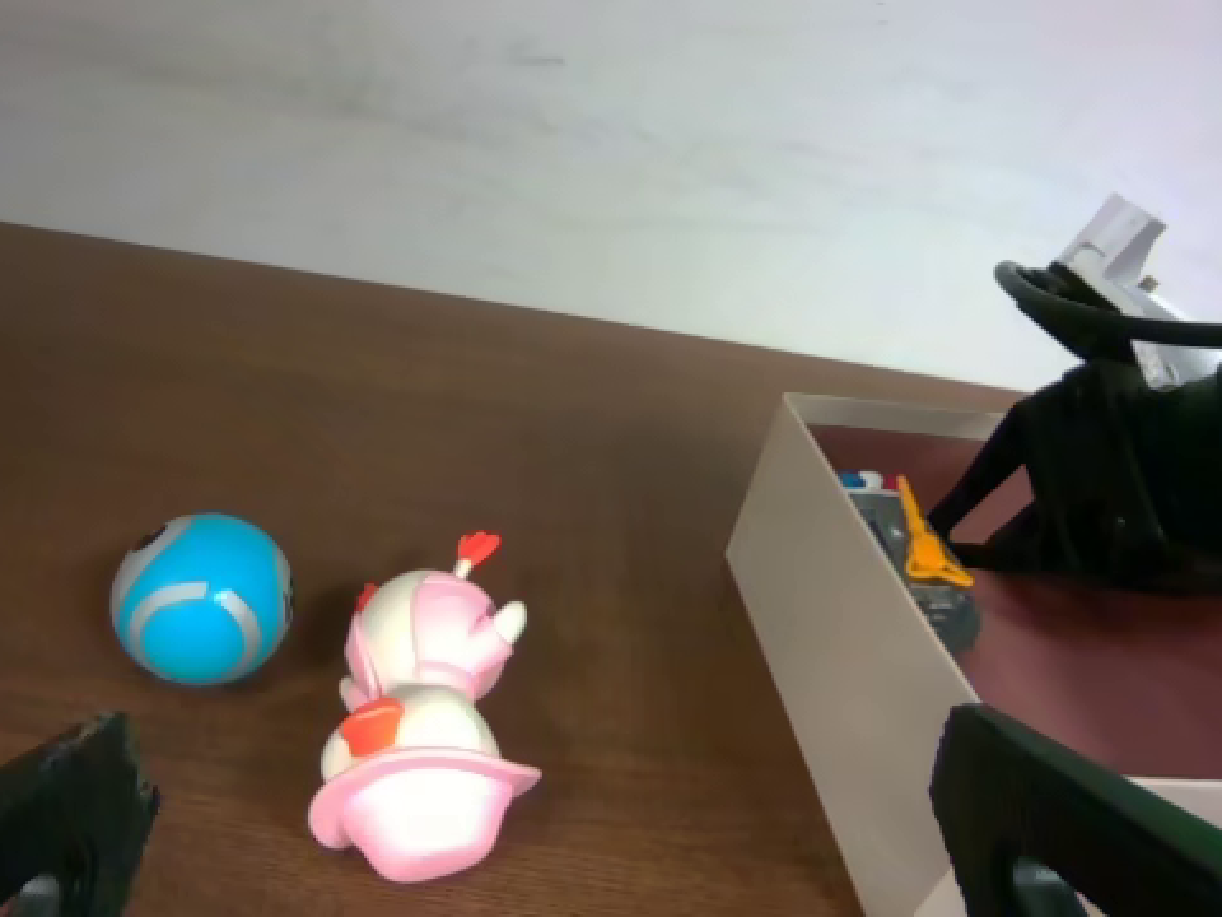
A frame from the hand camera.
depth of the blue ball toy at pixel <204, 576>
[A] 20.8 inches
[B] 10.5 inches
B
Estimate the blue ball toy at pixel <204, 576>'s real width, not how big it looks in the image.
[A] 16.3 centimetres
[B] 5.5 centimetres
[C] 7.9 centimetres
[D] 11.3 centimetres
B
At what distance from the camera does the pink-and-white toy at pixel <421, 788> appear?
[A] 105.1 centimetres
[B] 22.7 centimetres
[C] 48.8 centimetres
B
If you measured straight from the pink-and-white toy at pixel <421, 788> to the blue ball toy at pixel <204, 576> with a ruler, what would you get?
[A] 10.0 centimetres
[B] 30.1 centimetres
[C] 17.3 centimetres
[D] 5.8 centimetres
A
